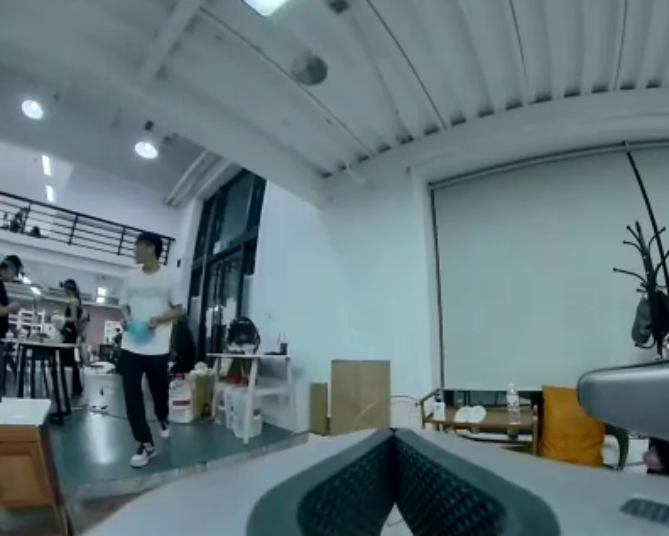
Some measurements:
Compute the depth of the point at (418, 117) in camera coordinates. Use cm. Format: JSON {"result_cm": 191}
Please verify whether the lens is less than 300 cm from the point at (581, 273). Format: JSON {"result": true}
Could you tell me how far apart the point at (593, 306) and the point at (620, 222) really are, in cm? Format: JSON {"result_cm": 68}
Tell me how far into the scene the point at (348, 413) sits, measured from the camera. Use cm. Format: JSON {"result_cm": 192}
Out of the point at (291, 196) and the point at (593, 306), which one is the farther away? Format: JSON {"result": "point at (291, 196)"}
